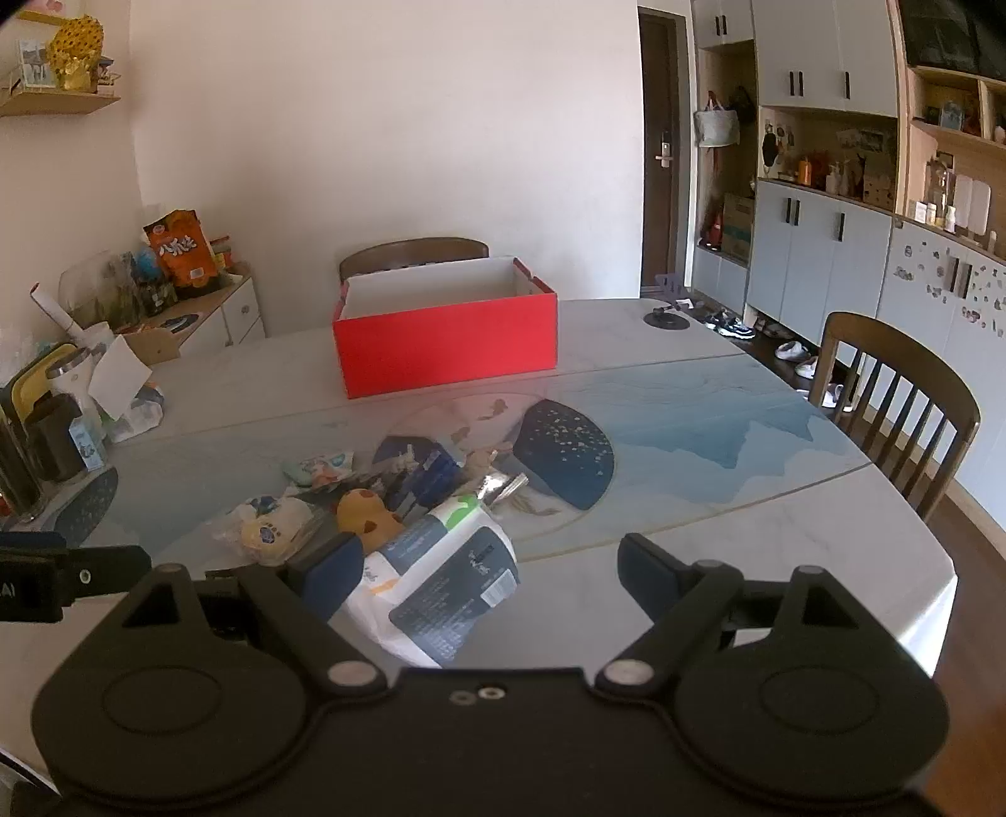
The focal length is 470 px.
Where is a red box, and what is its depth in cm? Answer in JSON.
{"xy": [434, 324], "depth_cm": 55.3}
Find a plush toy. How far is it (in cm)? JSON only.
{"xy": [361, 515], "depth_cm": 33.8}
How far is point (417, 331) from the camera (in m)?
0.553
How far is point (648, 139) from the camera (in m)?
2.732
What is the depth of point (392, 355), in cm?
56.4
